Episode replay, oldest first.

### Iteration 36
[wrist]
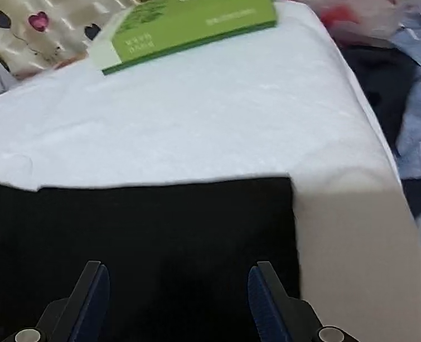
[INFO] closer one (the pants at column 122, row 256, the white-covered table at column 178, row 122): pants
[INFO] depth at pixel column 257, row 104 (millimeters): 282
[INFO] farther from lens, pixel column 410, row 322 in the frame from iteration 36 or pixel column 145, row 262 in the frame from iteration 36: pixel column 145, row 262 in the frame from iteration 36
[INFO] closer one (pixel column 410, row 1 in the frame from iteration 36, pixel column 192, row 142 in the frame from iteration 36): pixel column 192, row 142 in the frame from iteration 36

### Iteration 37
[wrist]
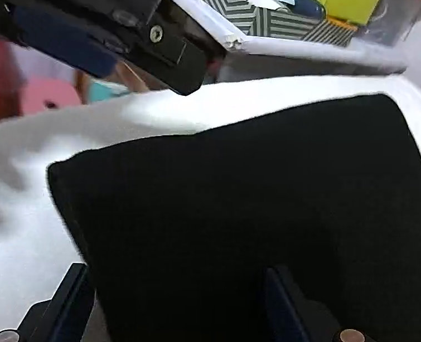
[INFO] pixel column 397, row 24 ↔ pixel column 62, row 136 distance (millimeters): 665

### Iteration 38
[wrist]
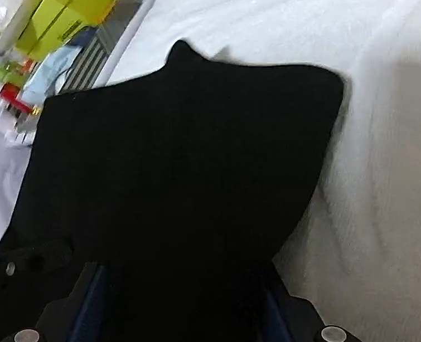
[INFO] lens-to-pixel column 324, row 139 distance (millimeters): 126
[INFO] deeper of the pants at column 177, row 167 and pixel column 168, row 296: pants at column 177, row 167
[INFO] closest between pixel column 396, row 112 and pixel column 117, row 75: pixel column 396, row 112
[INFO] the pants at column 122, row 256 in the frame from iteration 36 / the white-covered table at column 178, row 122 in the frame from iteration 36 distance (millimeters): 136
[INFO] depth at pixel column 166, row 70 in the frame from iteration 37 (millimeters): 111
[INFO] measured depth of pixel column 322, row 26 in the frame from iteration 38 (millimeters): 158
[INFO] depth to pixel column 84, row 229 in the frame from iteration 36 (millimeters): 231
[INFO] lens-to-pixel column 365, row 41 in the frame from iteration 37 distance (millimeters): 560
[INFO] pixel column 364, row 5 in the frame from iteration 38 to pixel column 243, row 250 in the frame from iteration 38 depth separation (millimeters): 21
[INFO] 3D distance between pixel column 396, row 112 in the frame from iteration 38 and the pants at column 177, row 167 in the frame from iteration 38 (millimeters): 98
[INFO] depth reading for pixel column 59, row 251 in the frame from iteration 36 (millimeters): 222
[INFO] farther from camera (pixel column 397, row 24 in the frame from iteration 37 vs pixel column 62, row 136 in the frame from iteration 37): pixel column 397, row 24 in the frame from iteration 37
